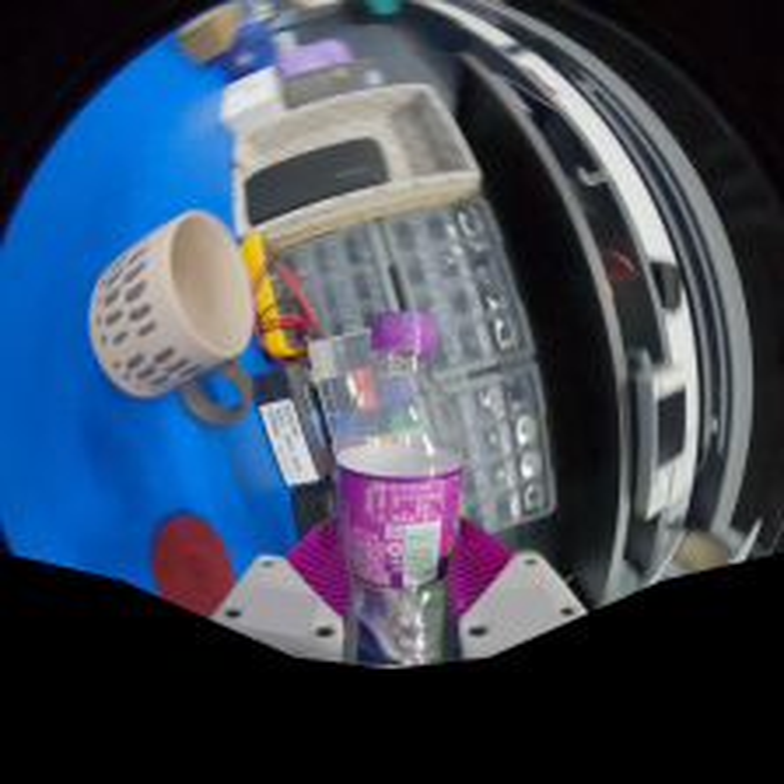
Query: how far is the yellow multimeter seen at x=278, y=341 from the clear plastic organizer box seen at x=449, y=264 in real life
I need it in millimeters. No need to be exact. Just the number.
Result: 273
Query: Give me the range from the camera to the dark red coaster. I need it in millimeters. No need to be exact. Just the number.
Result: 149
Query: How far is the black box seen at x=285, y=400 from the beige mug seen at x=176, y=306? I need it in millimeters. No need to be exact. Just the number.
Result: 229
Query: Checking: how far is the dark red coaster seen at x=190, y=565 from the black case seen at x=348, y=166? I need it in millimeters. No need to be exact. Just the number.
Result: 473
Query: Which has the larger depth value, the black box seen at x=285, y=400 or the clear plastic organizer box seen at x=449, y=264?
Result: clear plastic organizer box
